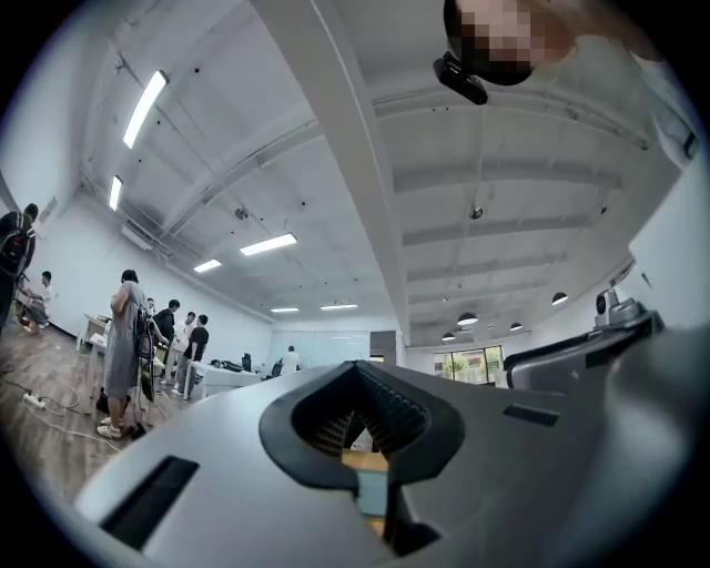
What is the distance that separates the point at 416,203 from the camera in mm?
2852

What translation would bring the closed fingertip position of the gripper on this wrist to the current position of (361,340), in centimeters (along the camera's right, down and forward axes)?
(25.9, 202.8, 567.7)

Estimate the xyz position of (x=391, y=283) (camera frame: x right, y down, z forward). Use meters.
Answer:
(0.491, 0.022, 2.165)

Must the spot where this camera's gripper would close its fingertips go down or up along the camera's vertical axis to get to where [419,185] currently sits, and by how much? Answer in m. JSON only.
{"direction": "up", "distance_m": 1.542}

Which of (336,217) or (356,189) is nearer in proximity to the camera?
(356,189)

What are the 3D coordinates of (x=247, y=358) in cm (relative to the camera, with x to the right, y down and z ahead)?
(-359.9, 263.7, 488.0)

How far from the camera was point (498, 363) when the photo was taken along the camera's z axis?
581.1cm

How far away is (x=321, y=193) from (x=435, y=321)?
287.61 inches

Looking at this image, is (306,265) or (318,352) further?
(318,352)

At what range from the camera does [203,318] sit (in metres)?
2.868

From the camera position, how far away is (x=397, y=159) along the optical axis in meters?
2.120

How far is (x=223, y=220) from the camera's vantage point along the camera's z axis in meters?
3.086

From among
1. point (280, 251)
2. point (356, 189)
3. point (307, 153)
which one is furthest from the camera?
point (280, 251)

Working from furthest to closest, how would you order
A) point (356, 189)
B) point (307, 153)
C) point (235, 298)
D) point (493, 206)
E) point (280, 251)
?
point (235, 298)
point (280, 251)
point (493, 206)
point (307, 153)
point (356, 189)

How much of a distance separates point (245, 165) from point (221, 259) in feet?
11.920

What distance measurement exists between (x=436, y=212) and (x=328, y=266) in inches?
121.16

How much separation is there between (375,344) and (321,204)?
530.7 cm

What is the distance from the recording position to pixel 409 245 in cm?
372.8

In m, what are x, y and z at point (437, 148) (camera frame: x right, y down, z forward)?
(1.207, -1.924, 1.883)

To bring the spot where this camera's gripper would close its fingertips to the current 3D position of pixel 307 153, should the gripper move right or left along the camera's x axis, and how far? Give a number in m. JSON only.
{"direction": "left", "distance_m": 0.669}

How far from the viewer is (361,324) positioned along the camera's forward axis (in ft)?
19.943

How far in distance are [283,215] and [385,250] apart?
99.89 inches

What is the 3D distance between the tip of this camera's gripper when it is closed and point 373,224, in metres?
1.302

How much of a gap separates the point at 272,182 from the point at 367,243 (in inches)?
92.62

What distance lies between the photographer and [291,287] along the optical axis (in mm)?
5972

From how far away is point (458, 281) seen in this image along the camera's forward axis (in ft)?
15.760
